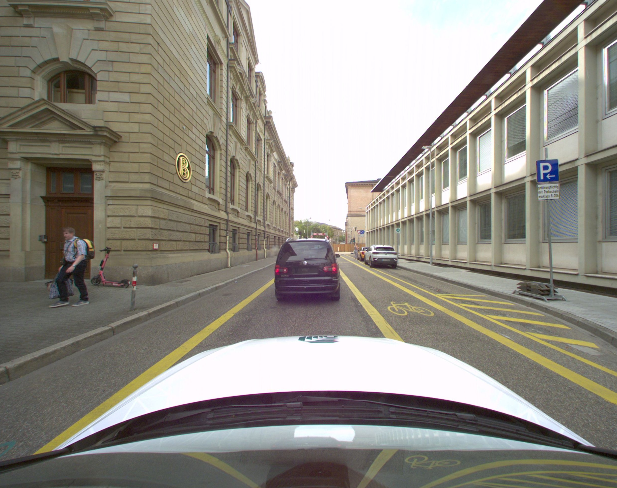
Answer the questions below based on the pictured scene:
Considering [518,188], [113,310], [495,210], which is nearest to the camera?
[113,310]

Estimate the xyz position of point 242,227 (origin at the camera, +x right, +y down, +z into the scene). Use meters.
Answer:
(-5.07, -1.30, 18.74)

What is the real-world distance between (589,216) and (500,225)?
153 inches

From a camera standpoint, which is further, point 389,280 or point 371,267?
point 371,267

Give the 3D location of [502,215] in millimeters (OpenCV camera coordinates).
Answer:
(9272, -1347, 11223)

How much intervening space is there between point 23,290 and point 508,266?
1718 centimetres

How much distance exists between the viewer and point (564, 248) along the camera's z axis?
827cm

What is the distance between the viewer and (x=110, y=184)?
8.48 meters

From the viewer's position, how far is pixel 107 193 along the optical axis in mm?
8267

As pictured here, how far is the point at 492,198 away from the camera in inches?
448

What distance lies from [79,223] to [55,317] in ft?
18.4

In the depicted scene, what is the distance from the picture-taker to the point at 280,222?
3704cm

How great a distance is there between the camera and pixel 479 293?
26.1 ft

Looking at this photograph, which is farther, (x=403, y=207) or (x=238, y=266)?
(x=403, y=207)

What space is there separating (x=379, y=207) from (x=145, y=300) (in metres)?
32.6

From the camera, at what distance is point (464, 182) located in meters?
14.3

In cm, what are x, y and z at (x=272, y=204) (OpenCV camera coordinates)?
(-461, -503, 3095)

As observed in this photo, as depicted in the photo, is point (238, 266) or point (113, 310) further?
point (238, 266)

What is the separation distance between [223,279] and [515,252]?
42.5 ft

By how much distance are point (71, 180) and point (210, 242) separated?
5964 mm

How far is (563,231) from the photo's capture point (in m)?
8.41

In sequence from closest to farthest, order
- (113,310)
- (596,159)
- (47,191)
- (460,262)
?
1. (113,310)
2. (596,159)
3. (47,191)
4. (460,262)

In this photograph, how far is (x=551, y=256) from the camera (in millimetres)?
8778
